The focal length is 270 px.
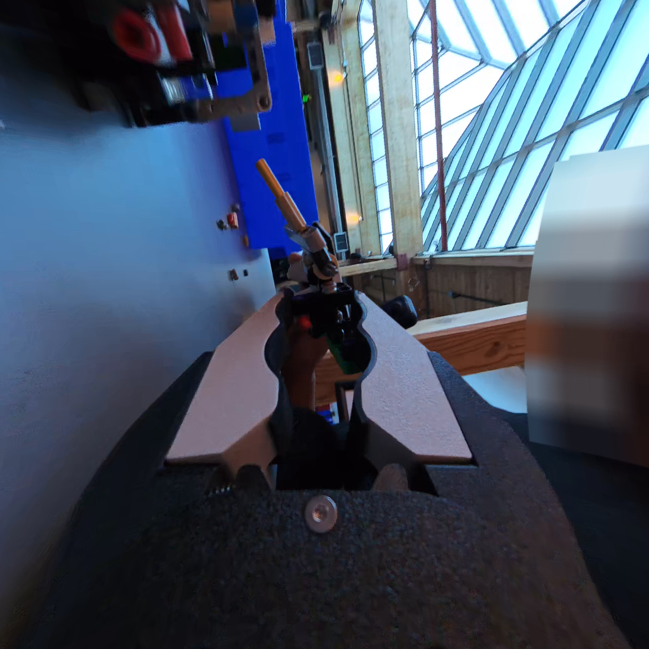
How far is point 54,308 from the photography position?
7.0 cm

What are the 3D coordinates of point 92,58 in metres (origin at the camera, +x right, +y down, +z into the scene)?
(-0.074, -0.085, 0.087)

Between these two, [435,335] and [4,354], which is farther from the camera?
[435,335]

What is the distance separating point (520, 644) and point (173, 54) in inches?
4.95

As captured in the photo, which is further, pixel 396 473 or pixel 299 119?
pixel 299 119

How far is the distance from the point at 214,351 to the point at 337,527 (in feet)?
0.22

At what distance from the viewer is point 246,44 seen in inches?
3.96

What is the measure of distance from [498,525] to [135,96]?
0.565ft

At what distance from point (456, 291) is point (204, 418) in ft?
16.77

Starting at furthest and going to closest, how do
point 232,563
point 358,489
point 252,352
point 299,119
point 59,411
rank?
point 299,119
point 358,489
point 252,352
point 59,411
point 232,563

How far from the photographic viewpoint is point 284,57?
1.073ft

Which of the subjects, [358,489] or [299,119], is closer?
[358,489]

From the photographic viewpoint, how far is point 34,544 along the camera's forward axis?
0.184ft

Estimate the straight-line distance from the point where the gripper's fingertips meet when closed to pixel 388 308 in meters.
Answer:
0.23

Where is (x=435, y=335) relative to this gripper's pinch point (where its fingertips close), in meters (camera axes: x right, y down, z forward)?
(0.356, 0.051, 0.722)

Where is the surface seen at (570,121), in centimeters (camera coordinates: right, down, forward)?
(349.3, -288.2, 387.3)

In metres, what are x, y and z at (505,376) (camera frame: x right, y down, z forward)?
(2.038, 0.588, 3.066)

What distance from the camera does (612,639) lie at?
0.04 metres

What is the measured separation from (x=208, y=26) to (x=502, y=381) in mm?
3605

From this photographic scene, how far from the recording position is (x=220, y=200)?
0.871 feet

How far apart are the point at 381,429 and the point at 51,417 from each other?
0.259ft

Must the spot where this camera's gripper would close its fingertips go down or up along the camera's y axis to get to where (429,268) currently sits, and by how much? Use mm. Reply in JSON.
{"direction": "up", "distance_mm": 1002}

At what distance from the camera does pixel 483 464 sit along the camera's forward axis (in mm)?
62

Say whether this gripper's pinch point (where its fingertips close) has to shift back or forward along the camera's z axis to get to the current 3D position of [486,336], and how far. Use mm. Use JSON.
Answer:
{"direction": "forward", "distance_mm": 737}

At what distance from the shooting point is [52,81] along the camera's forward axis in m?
0.08

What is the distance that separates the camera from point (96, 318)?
0.271ft

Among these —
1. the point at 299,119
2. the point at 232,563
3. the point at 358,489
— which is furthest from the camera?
the point at 299,119
